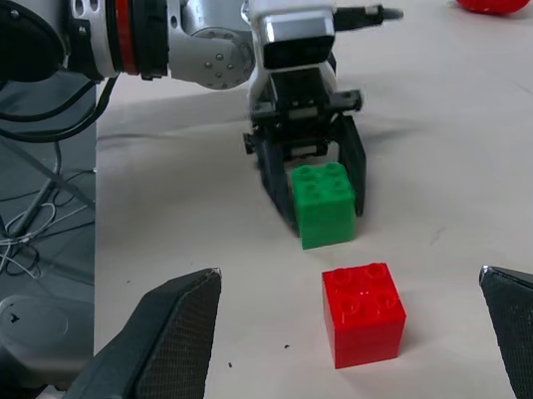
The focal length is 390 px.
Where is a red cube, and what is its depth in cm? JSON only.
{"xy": [364, 312], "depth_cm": 16.8}
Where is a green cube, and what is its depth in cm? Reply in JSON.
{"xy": [322, 188], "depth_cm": 22.4}
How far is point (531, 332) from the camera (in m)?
0.079
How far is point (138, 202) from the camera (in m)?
0.277
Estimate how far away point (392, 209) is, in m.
0.258
